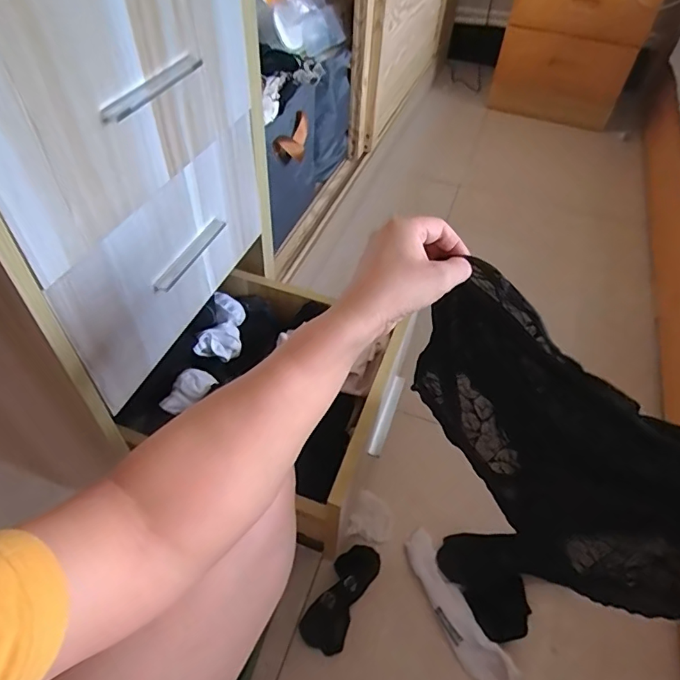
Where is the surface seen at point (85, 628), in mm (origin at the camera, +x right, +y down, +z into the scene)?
(-136, 155, 265)

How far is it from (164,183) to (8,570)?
1.286 feet

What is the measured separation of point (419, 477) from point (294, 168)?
2.054 ft

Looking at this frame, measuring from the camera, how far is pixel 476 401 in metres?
0.491

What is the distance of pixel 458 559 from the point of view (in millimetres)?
755

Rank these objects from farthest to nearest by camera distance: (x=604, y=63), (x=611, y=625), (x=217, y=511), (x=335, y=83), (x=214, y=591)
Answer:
(x=604, y=63) > (x=335, y=83) > (x=611, y=625) > (x=214, y=591) > (x=217, y=511)

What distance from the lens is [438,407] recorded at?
546 millimetres

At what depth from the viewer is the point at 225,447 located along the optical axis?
0.313m

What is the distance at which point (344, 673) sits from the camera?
2.208ft

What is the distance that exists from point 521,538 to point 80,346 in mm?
650

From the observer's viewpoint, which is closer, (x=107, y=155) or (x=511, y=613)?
(x=107, y=155)

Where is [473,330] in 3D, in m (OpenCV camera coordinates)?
(0.124, -0.009, 0.459)

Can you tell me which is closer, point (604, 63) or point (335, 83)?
point (335, 83)

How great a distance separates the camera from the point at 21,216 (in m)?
0.366

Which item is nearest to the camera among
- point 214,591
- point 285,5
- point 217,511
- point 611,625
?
point 217,511

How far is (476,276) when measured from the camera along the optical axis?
41.6cm

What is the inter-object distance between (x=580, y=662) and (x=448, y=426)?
40.7cm

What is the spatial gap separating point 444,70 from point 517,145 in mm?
657

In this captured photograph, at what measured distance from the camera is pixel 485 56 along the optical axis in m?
1.943

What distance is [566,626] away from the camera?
0.685 m

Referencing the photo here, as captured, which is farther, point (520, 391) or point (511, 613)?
point (511, 613)

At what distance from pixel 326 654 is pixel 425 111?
1653 mm

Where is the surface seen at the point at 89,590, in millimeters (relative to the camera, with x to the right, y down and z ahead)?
(-133, 133, 261)
